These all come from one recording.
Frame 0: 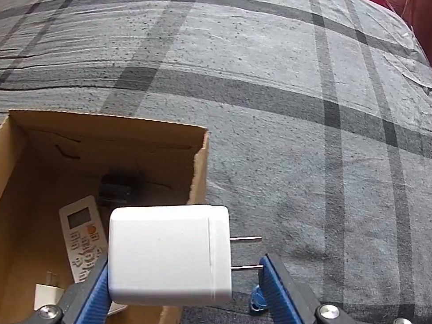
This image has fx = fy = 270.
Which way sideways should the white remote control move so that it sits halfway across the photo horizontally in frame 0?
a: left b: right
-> b
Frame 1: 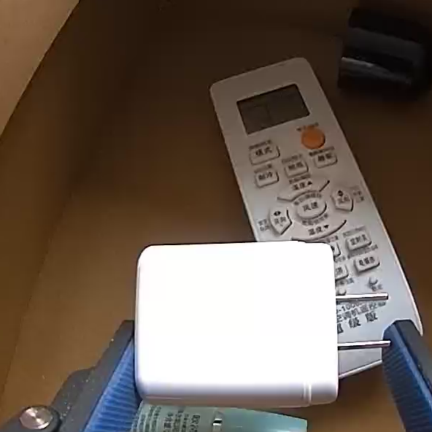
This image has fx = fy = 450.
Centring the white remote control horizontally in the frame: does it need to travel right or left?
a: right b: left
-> b
